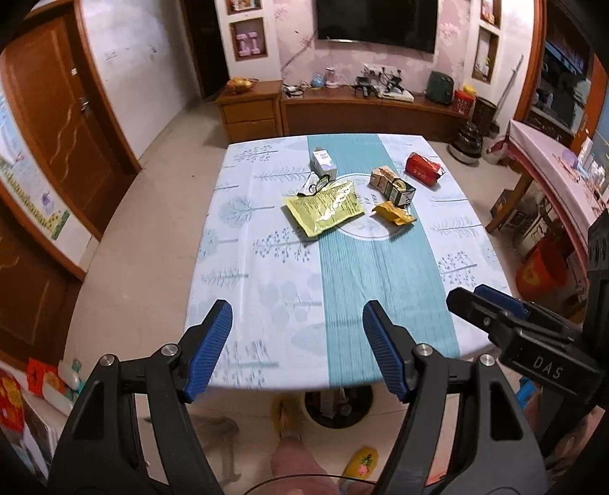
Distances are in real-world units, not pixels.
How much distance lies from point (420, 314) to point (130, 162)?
2.634m

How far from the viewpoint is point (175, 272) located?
1.235 metres

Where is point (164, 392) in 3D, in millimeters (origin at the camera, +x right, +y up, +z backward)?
(-41, -47, -52)

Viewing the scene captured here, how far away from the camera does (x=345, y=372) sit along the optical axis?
31.8 cm

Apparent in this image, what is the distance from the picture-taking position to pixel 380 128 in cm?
182.7

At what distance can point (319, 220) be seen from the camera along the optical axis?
47.2cm

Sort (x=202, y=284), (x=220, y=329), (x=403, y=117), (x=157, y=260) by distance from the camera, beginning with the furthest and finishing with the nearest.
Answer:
(x=403, y=117)
(x=157, y=260)
(x=202, y=284)
(x=220, y=329)

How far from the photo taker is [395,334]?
8.2cm

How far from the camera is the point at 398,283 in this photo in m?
0.397

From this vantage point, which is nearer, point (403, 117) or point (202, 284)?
point (202, 284)

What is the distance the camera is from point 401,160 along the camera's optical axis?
23.68 inches

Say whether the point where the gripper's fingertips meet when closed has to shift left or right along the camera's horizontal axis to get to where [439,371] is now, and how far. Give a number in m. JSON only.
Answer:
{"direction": "right", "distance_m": 0.047}

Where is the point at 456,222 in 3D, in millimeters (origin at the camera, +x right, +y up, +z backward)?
(373, 43, -466)

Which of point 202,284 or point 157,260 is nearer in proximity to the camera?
point 202,284

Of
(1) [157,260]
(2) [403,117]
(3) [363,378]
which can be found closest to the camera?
(3) [363,378]

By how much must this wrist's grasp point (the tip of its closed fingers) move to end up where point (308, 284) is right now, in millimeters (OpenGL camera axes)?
(17, -42, -281)

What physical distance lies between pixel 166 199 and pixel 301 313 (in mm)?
1666

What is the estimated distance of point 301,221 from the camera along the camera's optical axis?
473mm

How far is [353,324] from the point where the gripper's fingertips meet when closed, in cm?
27.0

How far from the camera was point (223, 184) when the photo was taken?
0.580 m

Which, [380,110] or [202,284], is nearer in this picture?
[202,284]

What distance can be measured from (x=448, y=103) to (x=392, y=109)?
0.705m

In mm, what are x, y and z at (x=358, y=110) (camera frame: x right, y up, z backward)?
(495, 1087, -1702)

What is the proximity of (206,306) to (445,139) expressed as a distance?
2.446 meters

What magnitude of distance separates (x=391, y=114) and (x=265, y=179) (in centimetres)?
171.8

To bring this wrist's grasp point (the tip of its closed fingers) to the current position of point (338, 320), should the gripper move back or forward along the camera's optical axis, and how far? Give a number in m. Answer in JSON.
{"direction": "forward", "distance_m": 0.239}

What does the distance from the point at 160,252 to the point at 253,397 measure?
40.83 inches
